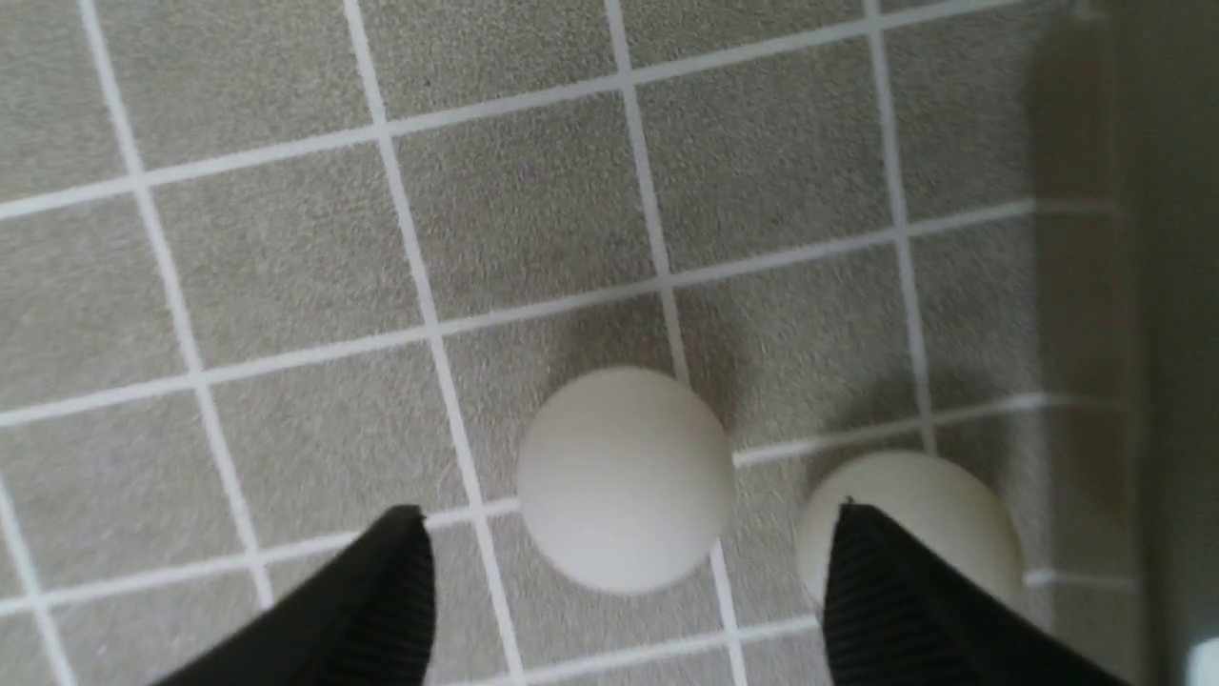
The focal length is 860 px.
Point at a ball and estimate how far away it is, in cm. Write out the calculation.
Position in the image: (624, 470)
Edges: (569, 578), (679, 384)
Apparent size = √((679 − 569)² + (578 − 384)²) = 223 px
Physical size ≈ 3.9 cm
Distance = focal length × physical size / apparent size = 860 × 3.9 / 223 = 15.0 cm
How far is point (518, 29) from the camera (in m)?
0.163
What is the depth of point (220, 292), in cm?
17.0
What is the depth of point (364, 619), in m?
0.090
